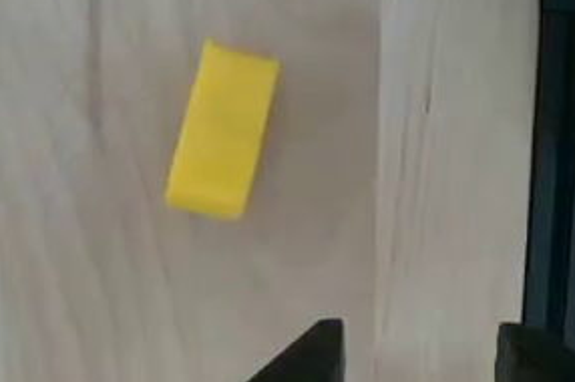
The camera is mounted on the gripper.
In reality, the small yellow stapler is 1.7 cm wide.
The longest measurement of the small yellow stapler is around 3.7 cm.
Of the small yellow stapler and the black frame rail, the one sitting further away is the black frame rail.
